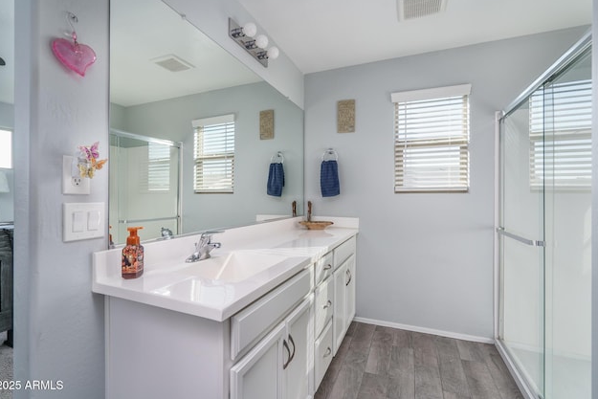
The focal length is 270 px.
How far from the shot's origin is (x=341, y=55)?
7.75 feet

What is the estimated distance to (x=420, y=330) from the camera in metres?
2.33

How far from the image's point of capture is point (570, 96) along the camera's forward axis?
129 cm

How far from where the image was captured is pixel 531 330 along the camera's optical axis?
1.63m

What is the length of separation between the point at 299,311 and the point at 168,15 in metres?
1.49

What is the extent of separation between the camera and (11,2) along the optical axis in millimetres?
1085

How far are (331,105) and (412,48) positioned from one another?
31.9 inches

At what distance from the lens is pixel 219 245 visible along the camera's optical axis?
1327mm

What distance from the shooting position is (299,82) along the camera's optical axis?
8.62 feet

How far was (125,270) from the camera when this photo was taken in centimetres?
98

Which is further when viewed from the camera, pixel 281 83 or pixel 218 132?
pixel 281 83

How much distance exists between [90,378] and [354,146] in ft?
7.53

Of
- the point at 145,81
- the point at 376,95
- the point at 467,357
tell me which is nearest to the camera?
the point at 145,81

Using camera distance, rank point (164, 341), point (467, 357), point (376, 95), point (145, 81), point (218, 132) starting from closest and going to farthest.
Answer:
1. point (164, 341)
2. point (145, 81)
3. point (218, 132)
4. point (467, 357)
5. point (376, 95)

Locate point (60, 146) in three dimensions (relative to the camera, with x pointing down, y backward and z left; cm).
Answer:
(-17, -88, 77)

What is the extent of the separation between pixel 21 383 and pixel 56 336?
0.50 ft

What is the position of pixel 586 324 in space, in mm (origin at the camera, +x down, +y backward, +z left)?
(545, -1178, -1254)

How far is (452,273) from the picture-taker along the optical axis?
7.38ft

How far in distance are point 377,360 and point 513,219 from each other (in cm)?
137

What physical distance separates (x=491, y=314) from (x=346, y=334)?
116cm

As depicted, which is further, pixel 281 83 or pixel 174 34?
pixel 281 83

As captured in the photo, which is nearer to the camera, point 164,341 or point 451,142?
point 164,341

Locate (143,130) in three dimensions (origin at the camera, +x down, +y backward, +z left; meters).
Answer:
(-0.30, -1.17, 0.67)
